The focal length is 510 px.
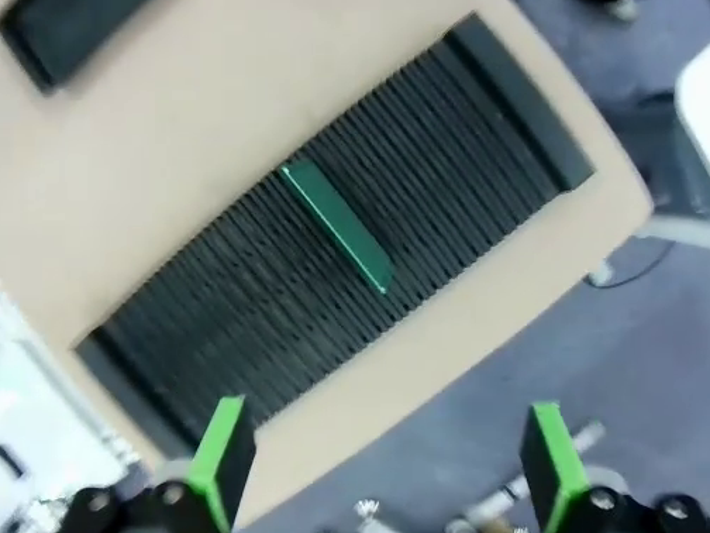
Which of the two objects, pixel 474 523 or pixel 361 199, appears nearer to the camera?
pixel 361 199

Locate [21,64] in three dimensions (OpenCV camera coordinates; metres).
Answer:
(-0.338, -0.203, 0.402)

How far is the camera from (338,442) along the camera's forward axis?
48.8 cm

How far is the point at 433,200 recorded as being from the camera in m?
0.436

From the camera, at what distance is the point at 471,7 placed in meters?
0.431

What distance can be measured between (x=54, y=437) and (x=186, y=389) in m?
0.308

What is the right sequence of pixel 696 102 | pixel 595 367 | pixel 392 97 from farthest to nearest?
1. pixel 595 367
2. pixel 696 102
3. pixel 392 97

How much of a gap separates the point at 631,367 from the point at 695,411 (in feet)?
1.243

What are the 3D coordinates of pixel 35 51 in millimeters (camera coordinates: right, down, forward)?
(-342, -227, 427)

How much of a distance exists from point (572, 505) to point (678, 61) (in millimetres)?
1691

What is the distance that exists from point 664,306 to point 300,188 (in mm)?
1448

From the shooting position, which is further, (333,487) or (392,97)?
(333,487)

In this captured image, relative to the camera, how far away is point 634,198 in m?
0.457

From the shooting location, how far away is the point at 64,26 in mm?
425

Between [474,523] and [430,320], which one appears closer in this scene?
[430,320]

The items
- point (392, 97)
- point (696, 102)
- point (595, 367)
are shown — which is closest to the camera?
point (392, 97)

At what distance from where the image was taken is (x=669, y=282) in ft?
4.531

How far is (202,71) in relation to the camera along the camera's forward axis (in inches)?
17.21

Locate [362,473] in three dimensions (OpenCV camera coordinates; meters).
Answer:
(0.019, 0.631, 1.455)

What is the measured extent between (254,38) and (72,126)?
0.203 metres

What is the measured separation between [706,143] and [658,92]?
3.431ft

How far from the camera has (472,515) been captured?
1.461 meters

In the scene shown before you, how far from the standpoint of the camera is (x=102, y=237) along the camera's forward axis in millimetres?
457
